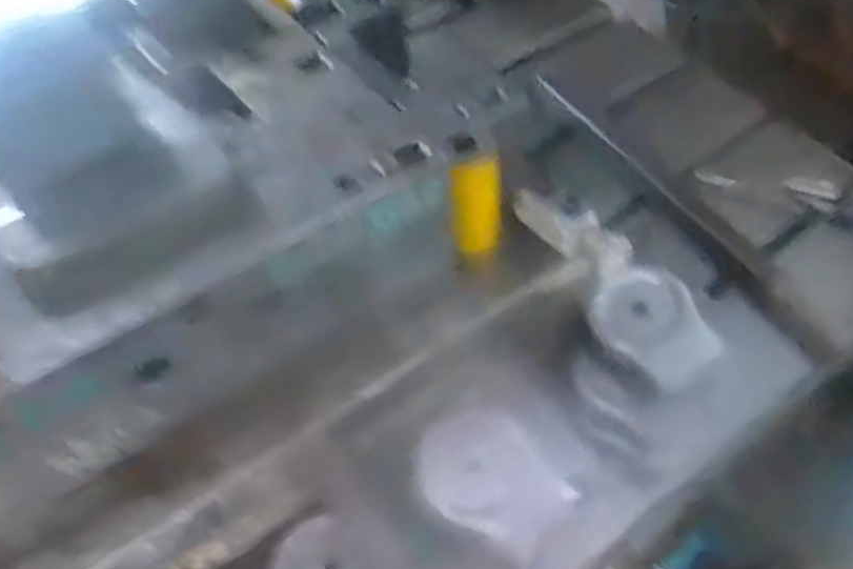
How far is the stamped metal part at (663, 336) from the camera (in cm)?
68.2
